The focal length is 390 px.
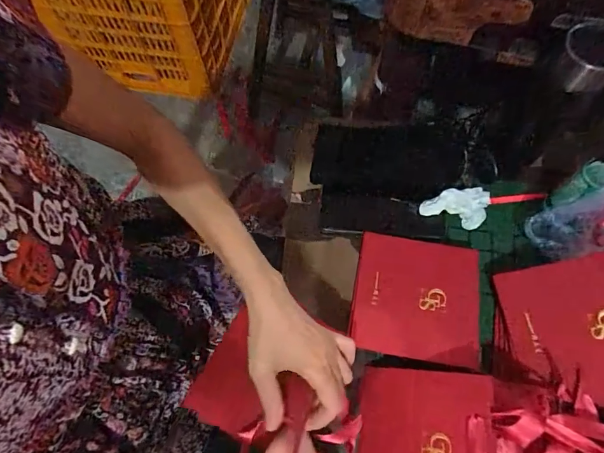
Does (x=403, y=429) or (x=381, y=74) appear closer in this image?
(x=403, y=429)

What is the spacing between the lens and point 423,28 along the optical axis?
44.6 centimetres

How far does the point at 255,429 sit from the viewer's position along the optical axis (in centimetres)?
37.7

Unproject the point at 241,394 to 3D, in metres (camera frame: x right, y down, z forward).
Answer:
(-0.062, 0.172, 0.394)

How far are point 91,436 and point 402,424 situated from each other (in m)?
0.333

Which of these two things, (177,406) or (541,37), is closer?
(541,37)

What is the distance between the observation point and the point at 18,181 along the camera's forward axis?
250 mm

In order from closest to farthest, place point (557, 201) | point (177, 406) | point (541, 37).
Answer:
point (541, 37) → point (557, 201) → point (177, 406)

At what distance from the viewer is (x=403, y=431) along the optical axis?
1.280ft

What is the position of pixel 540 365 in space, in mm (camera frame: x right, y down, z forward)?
(251, 146, 406)

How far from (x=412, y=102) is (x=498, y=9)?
16.2 centimetres

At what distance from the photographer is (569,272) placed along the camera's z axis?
411 millimetres

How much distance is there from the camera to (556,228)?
0.457 m

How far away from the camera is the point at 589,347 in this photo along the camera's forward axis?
388 millimetres

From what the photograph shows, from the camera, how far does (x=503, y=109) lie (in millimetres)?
486

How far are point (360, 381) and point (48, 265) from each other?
0.327 metres

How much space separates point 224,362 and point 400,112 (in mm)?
405

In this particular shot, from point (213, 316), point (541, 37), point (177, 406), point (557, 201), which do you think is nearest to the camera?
point (541, 37)

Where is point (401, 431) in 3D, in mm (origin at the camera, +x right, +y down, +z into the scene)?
(101, 207, 391)

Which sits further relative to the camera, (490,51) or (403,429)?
(490,51)

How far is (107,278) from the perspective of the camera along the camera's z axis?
33.8cm

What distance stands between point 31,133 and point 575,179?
1.750ft
